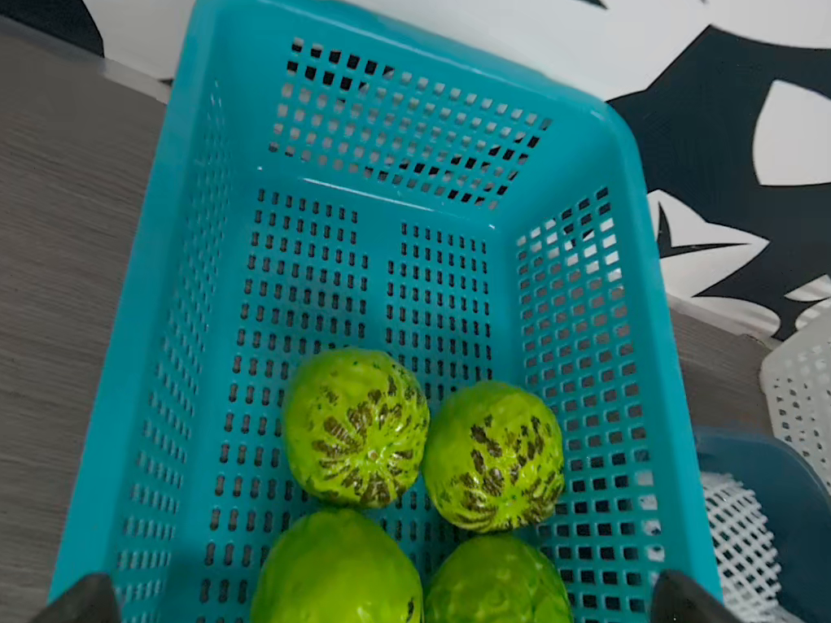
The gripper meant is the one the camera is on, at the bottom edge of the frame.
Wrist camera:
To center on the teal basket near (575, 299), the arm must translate right.
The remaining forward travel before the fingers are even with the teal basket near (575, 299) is 0.234 m.
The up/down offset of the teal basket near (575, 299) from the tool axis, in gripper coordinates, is 0.064 m down.
